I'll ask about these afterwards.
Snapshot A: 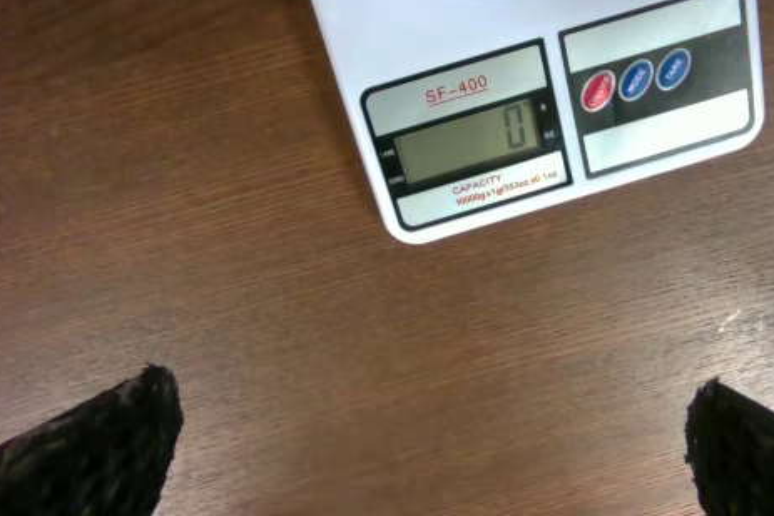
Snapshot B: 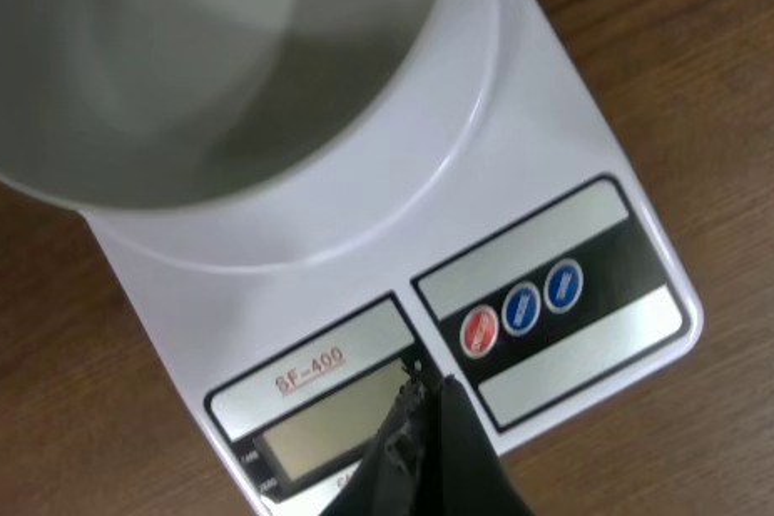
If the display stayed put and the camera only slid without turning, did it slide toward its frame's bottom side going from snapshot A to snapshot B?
No
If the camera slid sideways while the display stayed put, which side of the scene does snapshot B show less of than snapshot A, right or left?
Left
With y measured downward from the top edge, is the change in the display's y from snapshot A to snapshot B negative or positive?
Positive
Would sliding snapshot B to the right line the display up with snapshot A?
Yes
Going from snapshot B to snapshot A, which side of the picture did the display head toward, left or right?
Right
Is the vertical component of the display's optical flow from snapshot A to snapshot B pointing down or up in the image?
Down
